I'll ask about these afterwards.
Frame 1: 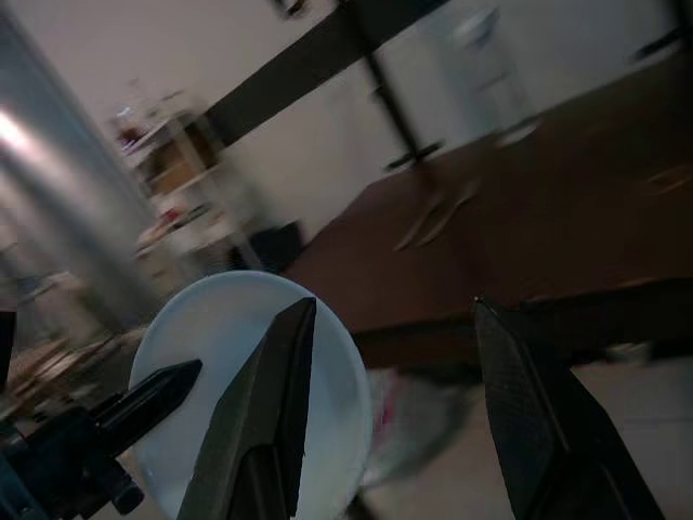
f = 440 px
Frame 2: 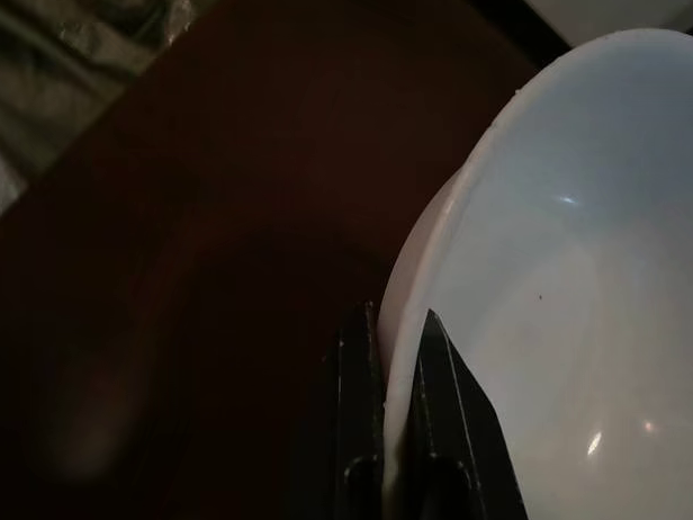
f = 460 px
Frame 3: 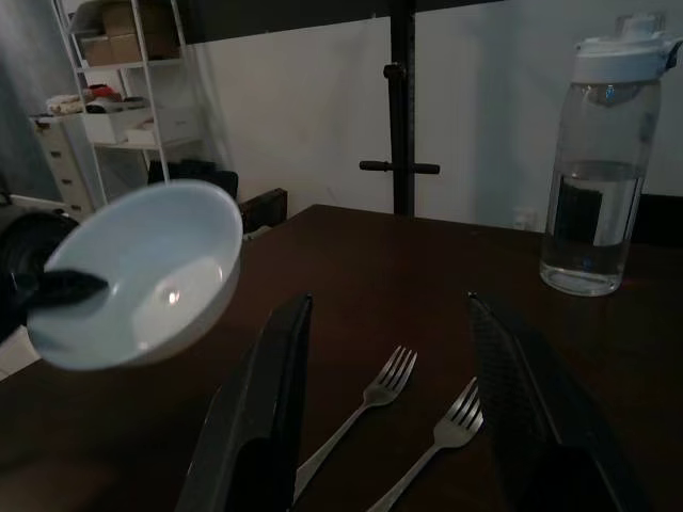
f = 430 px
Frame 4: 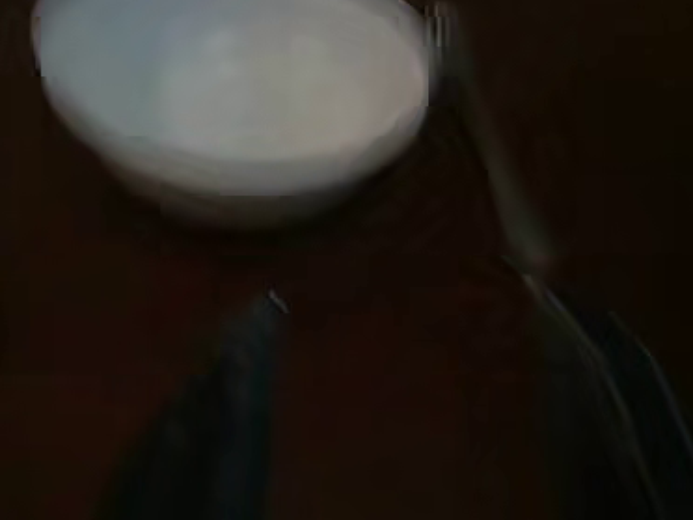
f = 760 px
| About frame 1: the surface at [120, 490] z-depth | 22.4 centimetres |
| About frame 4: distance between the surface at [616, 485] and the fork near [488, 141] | 30.1 centimetres |
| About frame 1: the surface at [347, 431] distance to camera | 21.4 centimetres |
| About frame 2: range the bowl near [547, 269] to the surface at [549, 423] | 4.8 centimetres |
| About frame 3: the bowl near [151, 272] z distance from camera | 33.5 centimetres |
